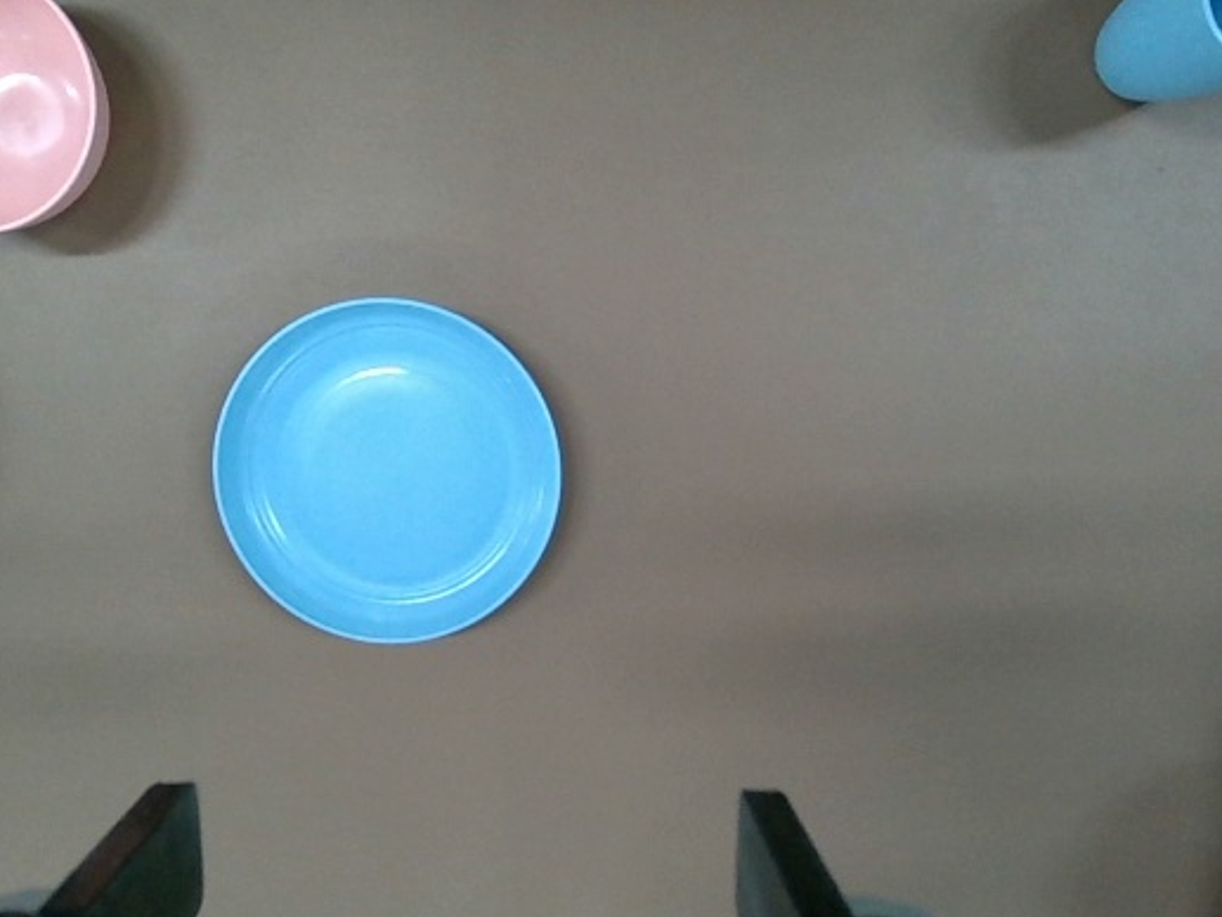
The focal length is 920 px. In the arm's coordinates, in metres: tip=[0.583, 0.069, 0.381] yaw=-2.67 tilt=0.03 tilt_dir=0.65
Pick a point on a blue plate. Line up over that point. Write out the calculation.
Blue plate: at (386, 473)
Where the gripper would land: (534, 504)
Offset right in the image ≈ -0.087 m
Offset up in the image ≈ 0.017 m
Image right, in the arm's axes = (cos(yaw), sin(yaw)) = (cos(-2.67), sin(-2.67)) = (-0.891, -0.454)
Image up, in the arm's axes = (-sin(yaw), cos(yaw)) = (0.454, -0.891)
Move = offset right × image right + offset up × image up = -0.087 × (-0.891, -0.454) + 0.017 × (0.454, -0.891) = (0.085, 0.024) m
Target = tip + move = (0.583, 0.069) + (0.085, 0.024) = (0.668, 0.093) m
Length of the move = √(0.085² + 0.024²) = 0.088 m
Lined up before the move (within 0.02 m)? 0.088 ≥ 0.02, so no
